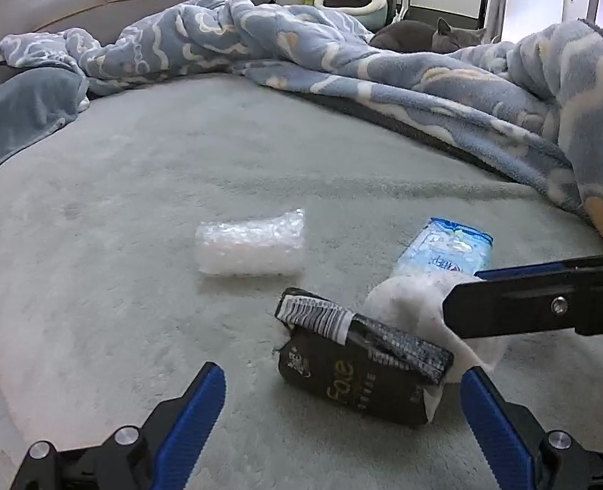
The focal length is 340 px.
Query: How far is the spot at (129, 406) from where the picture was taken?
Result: 15.0cm.
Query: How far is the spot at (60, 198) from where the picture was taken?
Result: 32.3cm.
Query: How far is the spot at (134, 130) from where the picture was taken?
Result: 46.5cm.
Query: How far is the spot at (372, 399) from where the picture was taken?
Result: 12.4cm.
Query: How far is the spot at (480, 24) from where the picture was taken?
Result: 145.2cm.
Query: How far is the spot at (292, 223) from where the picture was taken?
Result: 20.4cm.
